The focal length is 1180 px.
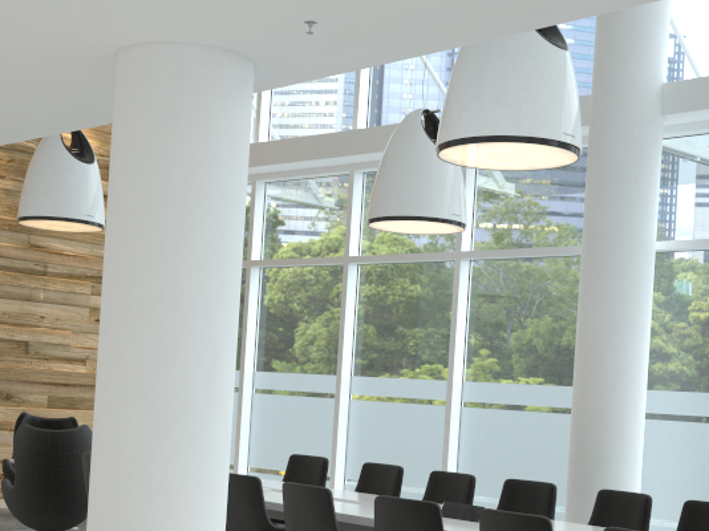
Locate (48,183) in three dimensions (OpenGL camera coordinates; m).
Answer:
(-2.99, 0.80, -11.45)

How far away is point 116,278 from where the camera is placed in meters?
5.34

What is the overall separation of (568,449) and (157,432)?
21.7 feet

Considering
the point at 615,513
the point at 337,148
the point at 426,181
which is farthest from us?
the point at 337,148

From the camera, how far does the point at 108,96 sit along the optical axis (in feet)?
21.1

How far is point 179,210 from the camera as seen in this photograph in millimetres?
5296

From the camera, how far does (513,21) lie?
4.91 metres

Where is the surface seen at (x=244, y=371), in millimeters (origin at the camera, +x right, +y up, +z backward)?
(-1384, -1331, -14798)

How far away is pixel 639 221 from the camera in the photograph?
10.9 metres

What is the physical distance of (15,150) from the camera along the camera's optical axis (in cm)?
1465

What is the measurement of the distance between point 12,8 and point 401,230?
6144 millimetres

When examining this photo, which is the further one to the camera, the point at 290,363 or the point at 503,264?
the point at 290,363

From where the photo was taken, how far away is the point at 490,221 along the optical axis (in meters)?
12.9

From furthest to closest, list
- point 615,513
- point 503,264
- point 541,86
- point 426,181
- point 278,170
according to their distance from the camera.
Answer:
point 278,170
point 503,264
point 426,181
point 615,513
point 541,86

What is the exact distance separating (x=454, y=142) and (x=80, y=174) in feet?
18.0

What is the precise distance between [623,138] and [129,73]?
6542mm

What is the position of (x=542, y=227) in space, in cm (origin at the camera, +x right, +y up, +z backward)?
(194, 38, -1251)

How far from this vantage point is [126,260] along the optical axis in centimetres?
531

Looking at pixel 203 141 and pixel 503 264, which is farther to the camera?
pixel 503 264

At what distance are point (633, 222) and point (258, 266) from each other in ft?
17.8

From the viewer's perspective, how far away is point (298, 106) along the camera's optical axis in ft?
49.2

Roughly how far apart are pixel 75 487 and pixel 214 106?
573 cm

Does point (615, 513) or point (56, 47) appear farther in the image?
point (615, 513)
